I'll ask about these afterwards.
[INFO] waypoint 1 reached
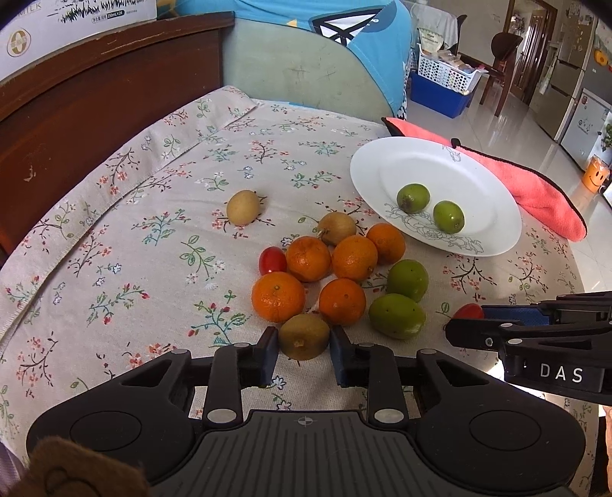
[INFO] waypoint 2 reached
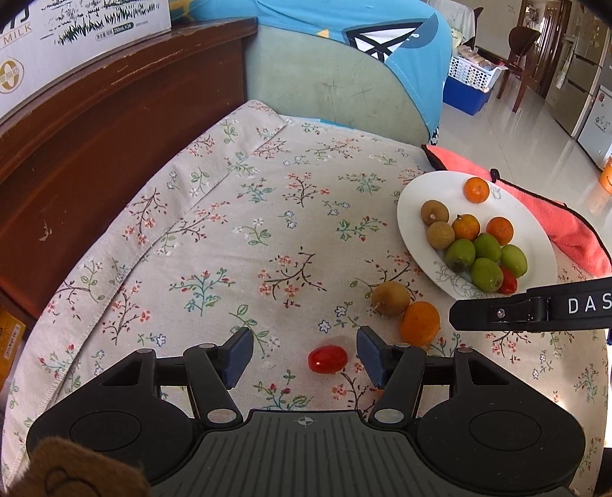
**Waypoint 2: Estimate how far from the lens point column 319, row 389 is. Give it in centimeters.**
18.4cm

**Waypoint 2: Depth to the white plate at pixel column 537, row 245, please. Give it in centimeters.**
25.5cm

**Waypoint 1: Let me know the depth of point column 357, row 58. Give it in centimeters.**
35.2cm

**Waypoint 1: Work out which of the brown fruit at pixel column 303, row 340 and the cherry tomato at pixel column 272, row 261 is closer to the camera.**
The brown fruit

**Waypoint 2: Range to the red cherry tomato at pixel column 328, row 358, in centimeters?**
18.3cm

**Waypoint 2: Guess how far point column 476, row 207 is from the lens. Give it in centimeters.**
29.6cm

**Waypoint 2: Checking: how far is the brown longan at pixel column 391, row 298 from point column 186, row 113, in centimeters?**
30.8cm

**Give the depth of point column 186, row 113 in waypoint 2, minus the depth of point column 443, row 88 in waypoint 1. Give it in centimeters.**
-105.5cm

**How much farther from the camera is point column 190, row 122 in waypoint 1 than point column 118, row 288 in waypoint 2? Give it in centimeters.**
11.1cm

